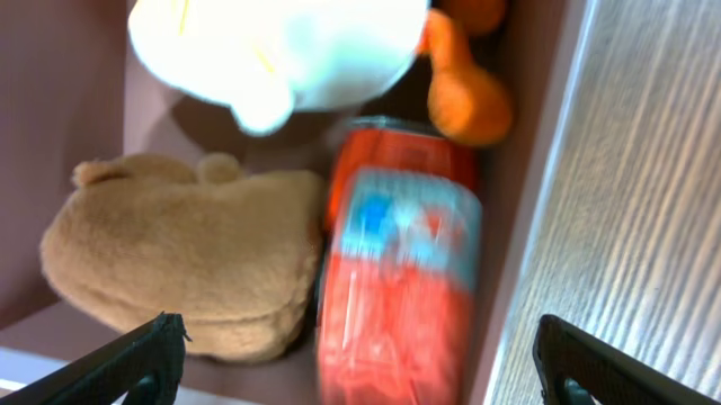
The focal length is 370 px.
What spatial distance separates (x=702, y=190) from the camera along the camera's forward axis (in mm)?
180

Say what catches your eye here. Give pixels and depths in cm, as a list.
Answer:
- red can (401, 264): 12.0 cm
- tan plush toy (185, 253): 12.7 cm
- white plush toy (276, 45): 12.5 cm

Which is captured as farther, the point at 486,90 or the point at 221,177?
the point at 221,177

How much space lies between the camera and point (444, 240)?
0.120 metres

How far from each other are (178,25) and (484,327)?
14.9 centimetres

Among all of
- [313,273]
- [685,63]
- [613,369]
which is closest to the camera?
[613,369]

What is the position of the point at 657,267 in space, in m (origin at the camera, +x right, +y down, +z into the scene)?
(0.155, 0.033, 0.189)

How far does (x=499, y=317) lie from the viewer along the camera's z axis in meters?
0.112

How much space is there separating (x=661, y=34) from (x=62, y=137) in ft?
0.923

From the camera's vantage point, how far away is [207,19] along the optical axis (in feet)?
0.416

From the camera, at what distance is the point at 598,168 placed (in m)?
0.182

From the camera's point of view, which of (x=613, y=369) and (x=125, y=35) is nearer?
(x=613, y=369)

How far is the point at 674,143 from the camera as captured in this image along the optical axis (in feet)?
0.579

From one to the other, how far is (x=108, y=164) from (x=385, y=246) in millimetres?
115

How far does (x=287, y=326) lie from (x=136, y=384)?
71 millimetres

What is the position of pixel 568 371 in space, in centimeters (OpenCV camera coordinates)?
(4.6, 3.7, 8.1)

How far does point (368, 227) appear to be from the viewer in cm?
12.2

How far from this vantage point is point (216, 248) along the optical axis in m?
0.131
